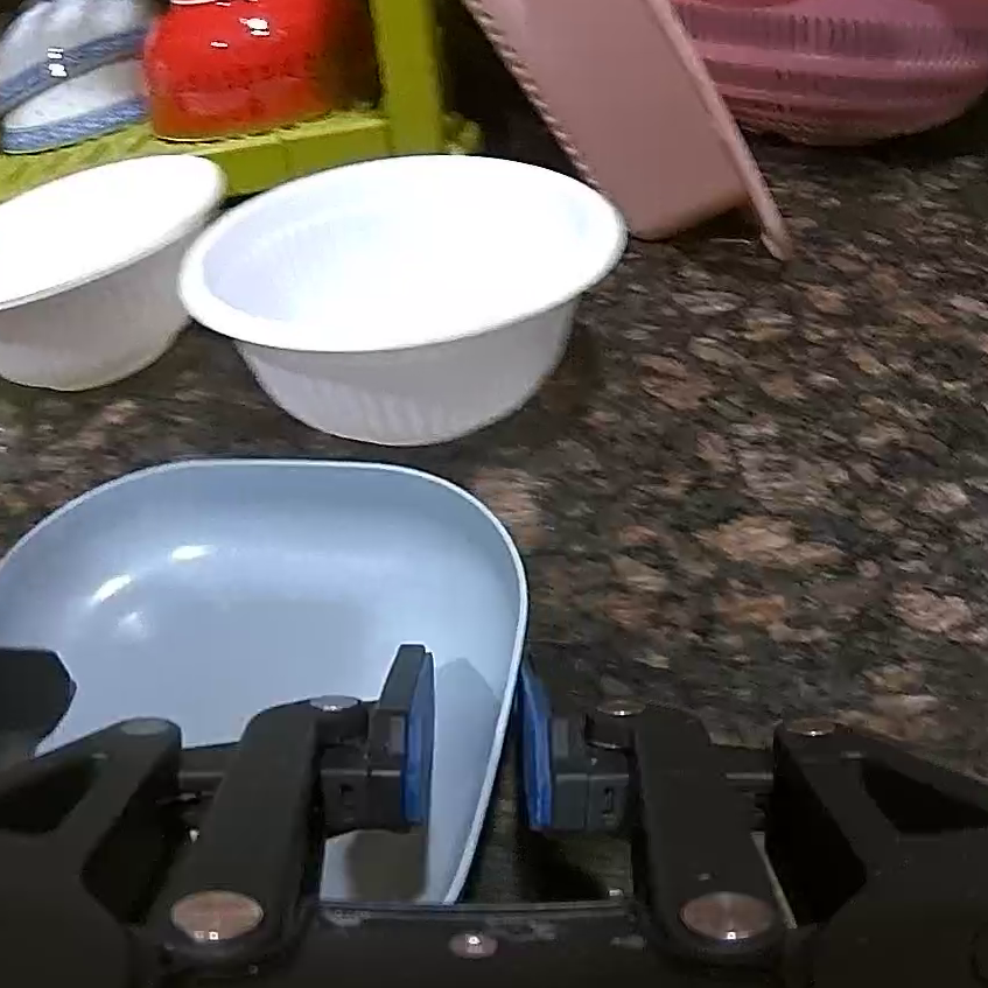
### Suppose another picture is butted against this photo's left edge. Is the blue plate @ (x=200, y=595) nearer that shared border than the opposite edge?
yes

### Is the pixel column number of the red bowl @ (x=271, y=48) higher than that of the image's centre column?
no

